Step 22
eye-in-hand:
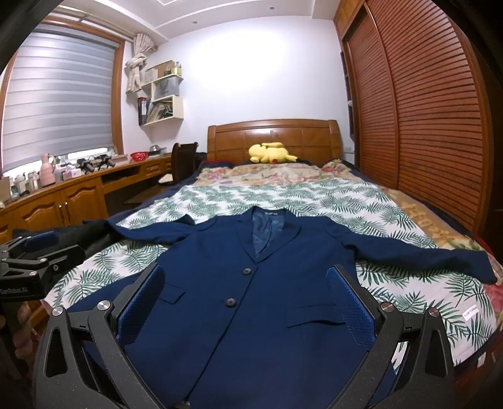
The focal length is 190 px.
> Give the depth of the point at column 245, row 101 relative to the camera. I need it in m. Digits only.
1.97
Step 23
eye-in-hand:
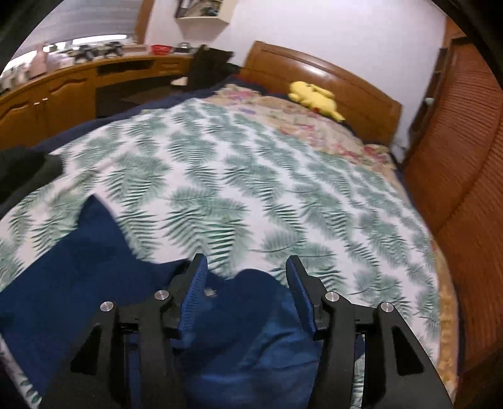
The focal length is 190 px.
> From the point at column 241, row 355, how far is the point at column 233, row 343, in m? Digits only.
0.02
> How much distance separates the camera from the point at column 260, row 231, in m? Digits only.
0.37
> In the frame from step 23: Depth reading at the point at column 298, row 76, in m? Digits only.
1.31
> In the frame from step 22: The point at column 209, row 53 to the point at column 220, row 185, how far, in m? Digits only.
1.85
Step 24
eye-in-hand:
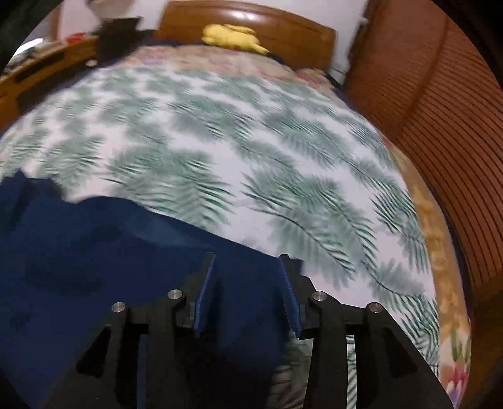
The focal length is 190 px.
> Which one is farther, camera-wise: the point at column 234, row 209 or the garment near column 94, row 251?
point at column 234, row 209
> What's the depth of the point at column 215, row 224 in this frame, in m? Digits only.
0.21
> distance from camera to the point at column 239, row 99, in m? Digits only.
0.44
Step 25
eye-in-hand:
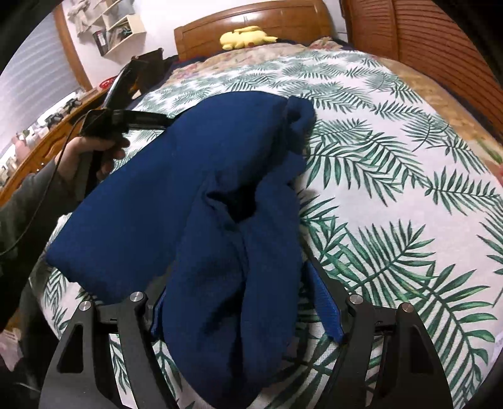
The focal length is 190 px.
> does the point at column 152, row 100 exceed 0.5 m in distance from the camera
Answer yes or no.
yes
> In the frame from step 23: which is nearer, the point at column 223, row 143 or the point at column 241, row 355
point at column 241, row 355
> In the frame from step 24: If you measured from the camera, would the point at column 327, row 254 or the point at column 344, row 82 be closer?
point at column 327, row 254
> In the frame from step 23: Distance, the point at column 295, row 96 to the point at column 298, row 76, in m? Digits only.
0.31
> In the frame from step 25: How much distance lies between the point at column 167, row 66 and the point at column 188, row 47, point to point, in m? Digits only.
0.32
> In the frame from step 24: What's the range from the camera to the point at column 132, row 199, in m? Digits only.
0.20
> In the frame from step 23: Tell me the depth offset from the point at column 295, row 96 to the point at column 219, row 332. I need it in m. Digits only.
-1.01
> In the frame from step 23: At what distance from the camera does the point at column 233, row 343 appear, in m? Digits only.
0.20
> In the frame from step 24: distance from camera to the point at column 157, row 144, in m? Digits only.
0.28
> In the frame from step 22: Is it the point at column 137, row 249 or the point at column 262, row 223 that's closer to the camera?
point at column 137, row 249
